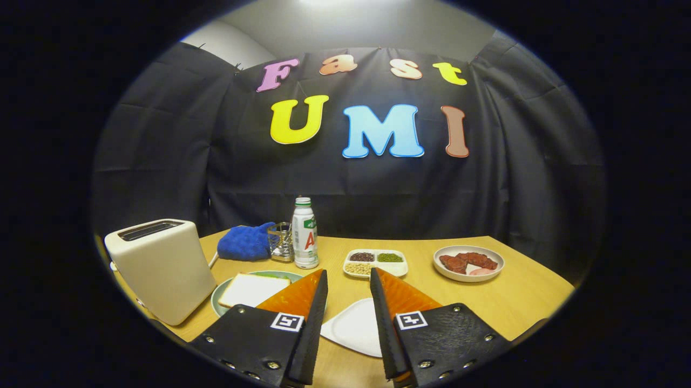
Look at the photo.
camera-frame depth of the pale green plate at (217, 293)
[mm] I'd estimate 192 millimeters.
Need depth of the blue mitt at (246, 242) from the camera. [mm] The depth is 419 millimeters.
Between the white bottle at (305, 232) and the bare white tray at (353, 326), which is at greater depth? I think the white bottle.
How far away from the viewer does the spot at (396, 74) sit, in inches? 26.2 inches from the camera.
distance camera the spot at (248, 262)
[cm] It's about 40.4 centimeters away.
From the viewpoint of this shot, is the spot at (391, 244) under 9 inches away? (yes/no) No
